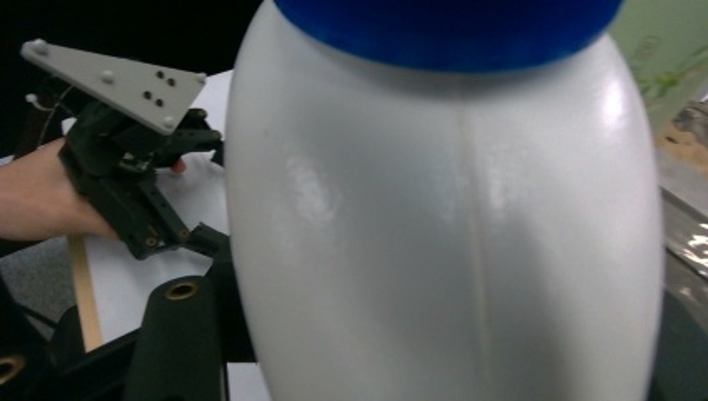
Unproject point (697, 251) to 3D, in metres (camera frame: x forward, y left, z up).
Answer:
(0.287, -0.273, -0.041)

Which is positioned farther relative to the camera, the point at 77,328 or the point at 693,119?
the point at 77,328

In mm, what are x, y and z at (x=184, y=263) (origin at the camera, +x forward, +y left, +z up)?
(282, 132, -49)

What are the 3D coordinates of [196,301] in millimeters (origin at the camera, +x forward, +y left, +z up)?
(70, 30, -20)

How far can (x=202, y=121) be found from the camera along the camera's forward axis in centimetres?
30.6

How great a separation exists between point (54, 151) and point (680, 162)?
0.489 meters

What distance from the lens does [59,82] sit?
0.232 metres

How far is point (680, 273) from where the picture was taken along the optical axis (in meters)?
0.274

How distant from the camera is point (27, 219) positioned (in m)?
0.236

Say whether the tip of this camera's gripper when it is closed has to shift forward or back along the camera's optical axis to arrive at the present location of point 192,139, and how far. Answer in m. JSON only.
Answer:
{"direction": "forward", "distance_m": 0.172}

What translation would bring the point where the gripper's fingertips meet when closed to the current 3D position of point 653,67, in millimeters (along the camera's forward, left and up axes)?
(69, -142, 73)

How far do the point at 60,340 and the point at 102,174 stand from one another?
0.679 ft

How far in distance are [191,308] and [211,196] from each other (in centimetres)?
27.5

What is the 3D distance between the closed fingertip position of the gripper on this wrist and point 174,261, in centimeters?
23.1

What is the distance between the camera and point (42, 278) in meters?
1.074

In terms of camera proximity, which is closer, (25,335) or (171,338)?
(171,338)

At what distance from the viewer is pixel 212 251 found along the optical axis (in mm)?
257

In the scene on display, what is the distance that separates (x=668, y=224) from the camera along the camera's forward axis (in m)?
0.303

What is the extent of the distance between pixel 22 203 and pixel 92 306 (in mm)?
85

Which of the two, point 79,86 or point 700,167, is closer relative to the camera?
point 79,86

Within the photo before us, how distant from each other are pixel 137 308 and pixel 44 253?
1.187 m

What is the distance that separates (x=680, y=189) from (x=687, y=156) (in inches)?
1.26

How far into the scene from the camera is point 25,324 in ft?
1.318

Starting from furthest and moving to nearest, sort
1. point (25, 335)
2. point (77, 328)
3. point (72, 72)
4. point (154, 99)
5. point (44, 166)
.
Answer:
1. point (25, 335)
2. point (77, 328)
3. point (44, 166)
4. point (154, 99)
5. point (72, 72)

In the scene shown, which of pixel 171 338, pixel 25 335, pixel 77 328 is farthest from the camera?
pixel 25 335

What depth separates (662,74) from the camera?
0.182 meters

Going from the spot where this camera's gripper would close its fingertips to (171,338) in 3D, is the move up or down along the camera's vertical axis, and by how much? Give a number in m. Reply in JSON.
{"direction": "down", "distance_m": 0.017}
